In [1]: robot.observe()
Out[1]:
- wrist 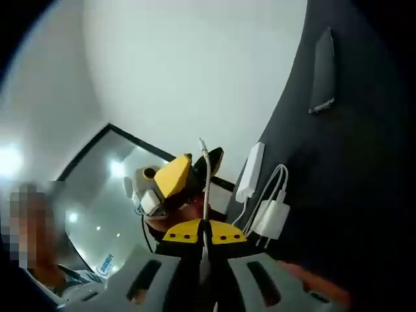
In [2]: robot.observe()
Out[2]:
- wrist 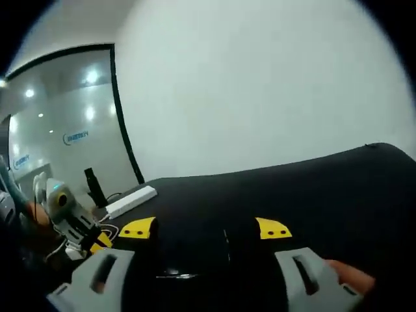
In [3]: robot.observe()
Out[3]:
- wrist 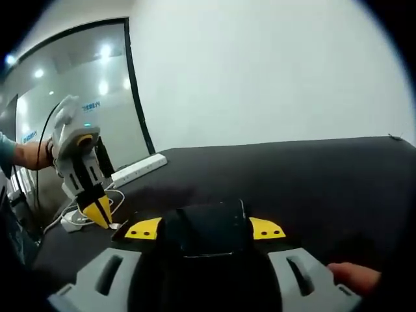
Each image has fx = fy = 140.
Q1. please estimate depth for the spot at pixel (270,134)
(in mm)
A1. 361

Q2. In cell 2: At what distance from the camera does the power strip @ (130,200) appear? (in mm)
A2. 411

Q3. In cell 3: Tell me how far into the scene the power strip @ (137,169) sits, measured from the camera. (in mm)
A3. 404

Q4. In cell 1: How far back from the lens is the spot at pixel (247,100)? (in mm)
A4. 570

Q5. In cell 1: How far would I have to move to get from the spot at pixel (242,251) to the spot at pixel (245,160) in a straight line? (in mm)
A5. 822

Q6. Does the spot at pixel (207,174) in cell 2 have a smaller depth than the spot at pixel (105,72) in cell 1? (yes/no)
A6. Yes

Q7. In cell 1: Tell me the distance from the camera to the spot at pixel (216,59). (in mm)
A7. 484

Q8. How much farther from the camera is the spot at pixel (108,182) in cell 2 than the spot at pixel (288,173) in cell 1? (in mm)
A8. 697

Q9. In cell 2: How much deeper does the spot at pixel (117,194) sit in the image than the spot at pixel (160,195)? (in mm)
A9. 456

